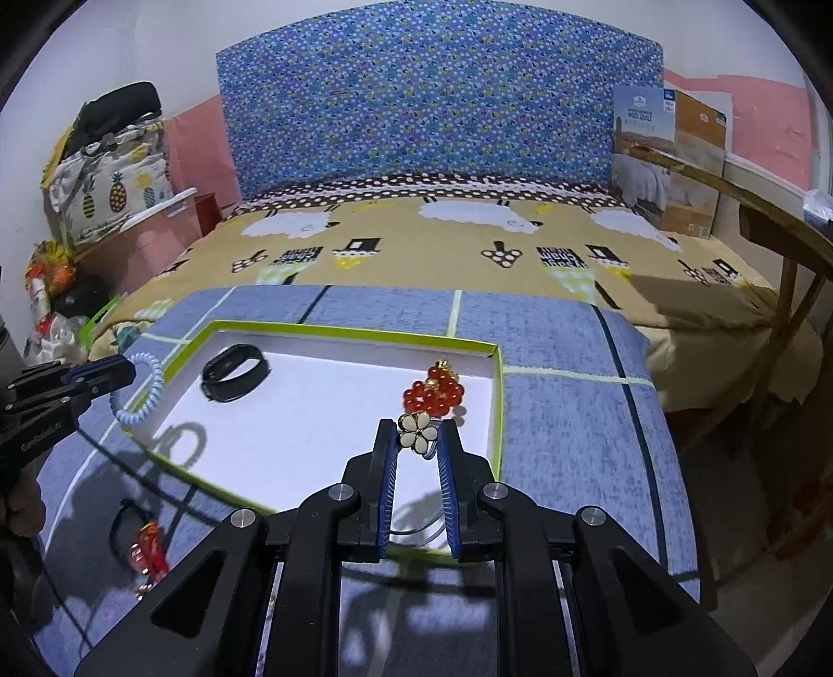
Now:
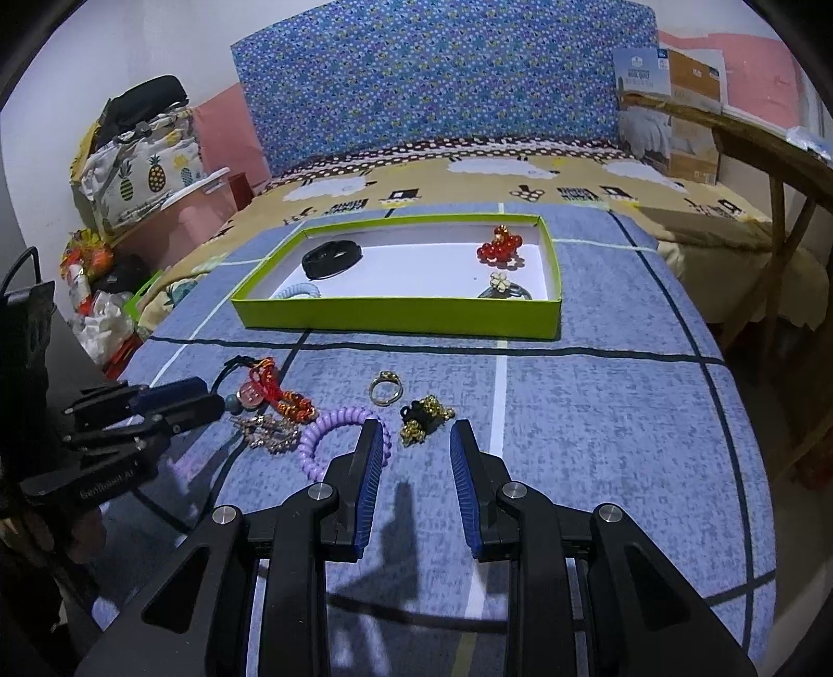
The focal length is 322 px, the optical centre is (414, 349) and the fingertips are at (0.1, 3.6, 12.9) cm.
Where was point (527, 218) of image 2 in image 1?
[480, 346]
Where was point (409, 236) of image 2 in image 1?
[330, 351]
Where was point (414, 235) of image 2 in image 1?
[336, 350]
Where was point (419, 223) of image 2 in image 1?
[343, 338]
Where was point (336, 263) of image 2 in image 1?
[238, 384]
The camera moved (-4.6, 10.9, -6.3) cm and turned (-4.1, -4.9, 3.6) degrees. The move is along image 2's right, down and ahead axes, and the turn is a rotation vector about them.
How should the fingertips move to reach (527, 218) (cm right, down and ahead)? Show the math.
In image 1: (480, 346)
Lens distortion: too large to triangulate
Depth by eye ≈ 28.9 cm
Right of the camera ≈ 11.3 cm
Down from the camera ≈ -13.2 cm
Offset = (right, down, depth) − fingertips = (11.3, -13.2, 28.9) − (0.1, 3.6, 12.9) = (11.2, -16.8, 16.0) cm
Would the fingertips close on that exact spot? no
